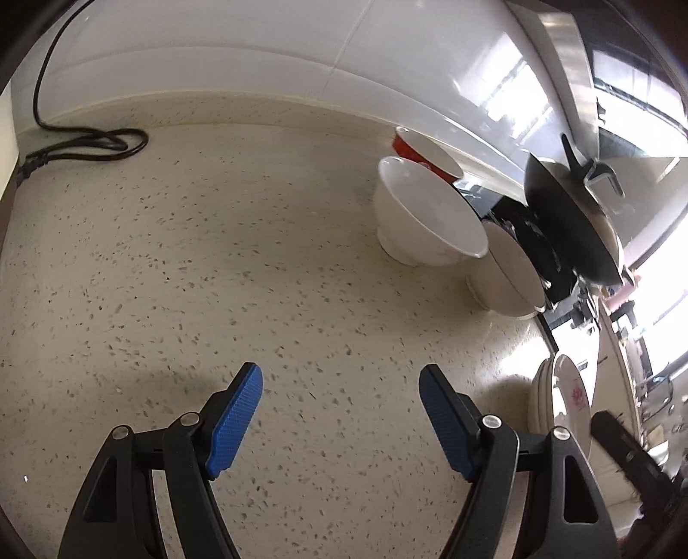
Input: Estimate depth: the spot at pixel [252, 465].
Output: 10.7cm
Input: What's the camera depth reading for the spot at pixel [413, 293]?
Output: 23.0cm
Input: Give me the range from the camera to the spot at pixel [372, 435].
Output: 14.6cm
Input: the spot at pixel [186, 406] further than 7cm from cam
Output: yes
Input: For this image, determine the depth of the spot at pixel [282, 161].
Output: 25.2cm
